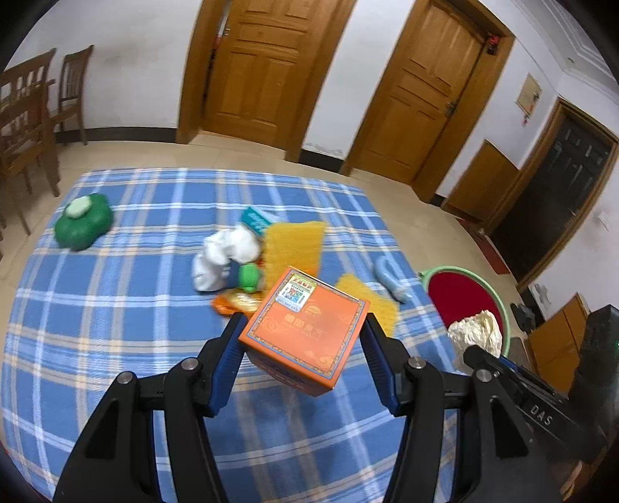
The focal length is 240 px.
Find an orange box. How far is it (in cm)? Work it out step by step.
Position in the image: (305, 329)
Opposite edges: (257, 309), (349, 353)
Size in the image = sqrt((349 - 257)^2 + (353 - 309)^2) = 102 px
True size: about 4.2 cm
Depth = focal length * true size / size in the image = 240 * 4.2 / 102 = 9.9 cm
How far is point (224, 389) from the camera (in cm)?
7.1
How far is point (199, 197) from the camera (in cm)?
31.7
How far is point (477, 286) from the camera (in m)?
0.422
